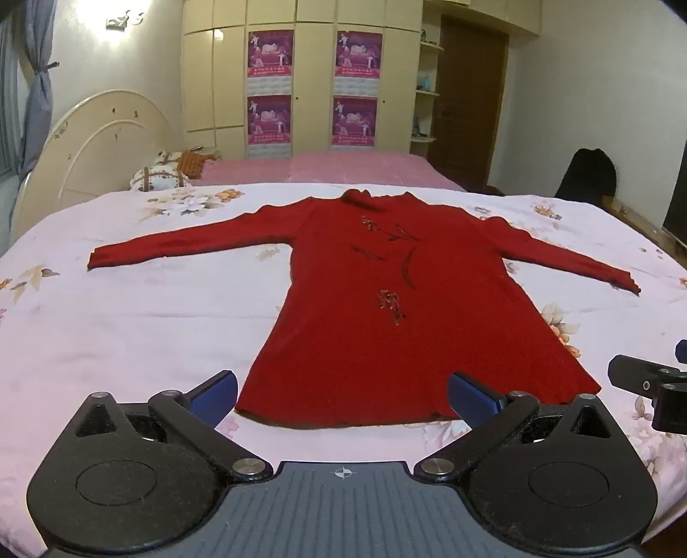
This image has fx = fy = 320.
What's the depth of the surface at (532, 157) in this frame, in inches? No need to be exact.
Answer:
Estimated at 109 inches.
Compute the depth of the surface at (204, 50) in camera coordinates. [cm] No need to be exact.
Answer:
Looks like 201 centimetres.
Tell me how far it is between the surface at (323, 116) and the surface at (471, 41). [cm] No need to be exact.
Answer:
~200 centimetres
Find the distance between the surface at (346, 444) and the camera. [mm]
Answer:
257 millimetres or so.
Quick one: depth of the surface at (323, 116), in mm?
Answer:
The camera is 2592 millimetres from the surface at (323, 116).
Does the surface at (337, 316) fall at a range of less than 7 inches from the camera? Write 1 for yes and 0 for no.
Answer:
0
